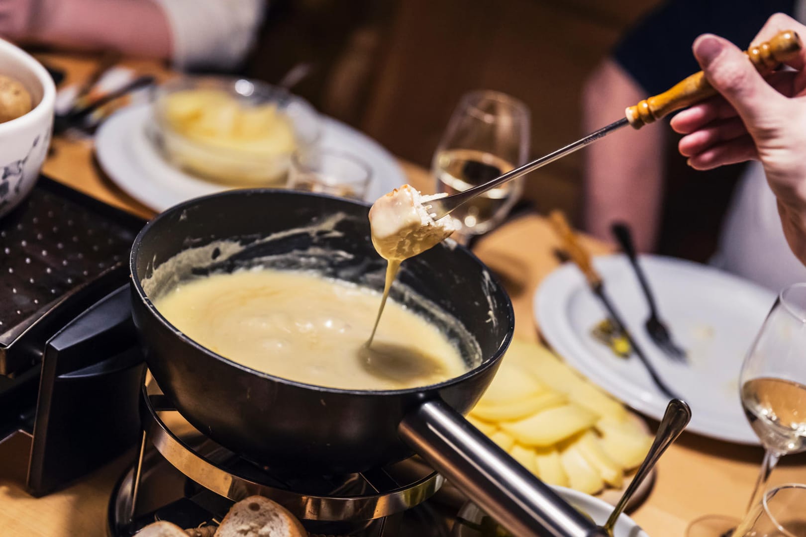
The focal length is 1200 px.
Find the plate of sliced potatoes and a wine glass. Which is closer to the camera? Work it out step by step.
Plate of sliced potatoes: at (561, 423), depth ≈ 74.7 cm
Wine glass: at (482, 156), depth ≈ 92.1 cm
Depths: 74.7 < 92.1
Answer: plate of sliced potatoes
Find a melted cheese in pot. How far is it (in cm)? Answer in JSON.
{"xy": [311, 329], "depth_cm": 69.7}
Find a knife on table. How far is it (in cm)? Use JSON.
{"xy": [599, 291], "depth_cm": 91.8}
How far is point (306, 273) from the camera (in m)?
0.752
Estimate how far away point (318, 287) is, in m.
0.744
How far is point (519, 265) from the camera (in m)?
0.958
